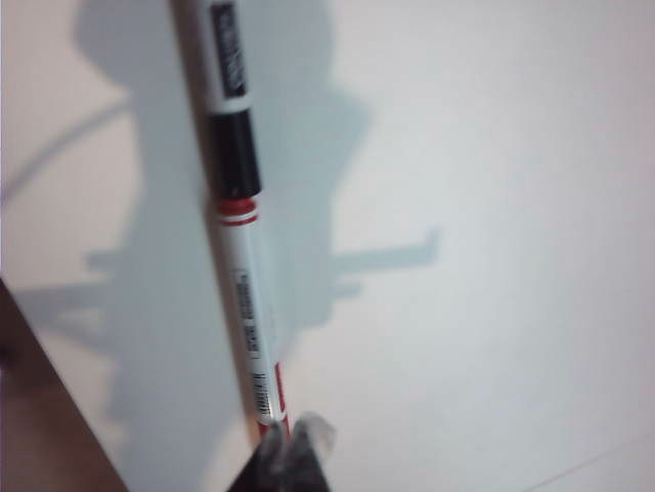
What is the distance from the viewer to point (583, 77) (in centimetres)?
21.1

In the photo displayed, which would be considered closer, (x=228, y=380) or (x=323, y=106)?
(x=323, y=106)

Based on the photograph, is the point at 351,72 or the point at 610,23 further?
the point at 610,23

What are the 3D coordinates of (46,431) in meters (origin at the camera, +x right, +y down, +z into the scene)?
(-0.128, 0.083, 0.209)

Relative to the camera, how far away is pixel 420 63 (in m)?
0.19

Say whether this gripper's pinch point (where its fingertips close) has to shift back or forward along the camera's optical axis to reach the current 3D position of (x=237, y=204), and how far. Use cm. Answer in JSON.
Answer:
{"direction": "forward", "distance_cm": 8.2}

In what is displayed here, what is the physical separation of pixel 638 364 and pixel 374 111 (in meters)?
0.26

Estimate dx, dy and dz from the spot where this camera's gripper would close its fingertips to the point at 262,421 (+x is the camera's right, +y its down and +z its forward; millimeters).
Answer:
(-26, 49, 132)

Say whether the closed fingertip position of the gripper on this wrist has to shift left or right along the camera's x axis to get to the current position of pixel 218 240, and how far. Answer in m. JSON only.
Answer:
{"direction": "left", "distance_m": 0.039}

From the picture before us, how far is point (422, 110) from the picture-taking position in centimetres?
19.6

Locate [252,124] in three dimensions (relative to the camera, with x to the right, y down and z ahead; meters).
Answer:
(-0.030, -0.044, 0.170)

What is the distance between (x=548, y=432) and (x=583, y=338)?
0.245 ft

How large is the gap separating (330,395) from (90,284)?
129 millimetres

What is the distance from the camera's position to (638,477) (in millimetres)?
377

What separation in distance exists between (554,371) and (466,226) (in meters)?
0.13

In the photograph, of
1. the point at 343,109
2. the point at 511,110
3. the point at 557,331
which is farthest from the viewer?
the point at 557,331

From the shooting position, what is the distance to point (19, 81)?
152 millimetres

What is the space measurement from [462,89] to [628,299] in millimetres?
183

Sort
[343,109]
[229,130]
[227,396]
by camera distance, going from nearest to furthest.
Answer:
[229,130] → [343,109] → [227,396]

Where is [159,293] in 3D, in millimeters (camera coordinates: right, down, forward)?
(-73, 21, 197)

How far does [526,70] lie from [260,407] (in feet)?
0.64

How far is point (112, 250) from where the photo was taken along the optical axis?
7.24 inches

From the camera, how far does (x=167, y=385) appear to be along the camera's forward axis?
0.22 m

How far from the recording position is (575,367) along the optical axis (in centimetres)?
29.7

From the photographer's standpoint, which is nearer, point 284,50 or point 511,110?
point 284,50

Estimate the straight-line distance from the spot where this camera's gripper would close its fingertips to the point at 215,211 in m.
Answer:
0.11

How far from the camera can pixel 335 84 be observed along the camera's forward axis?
7.13 inches
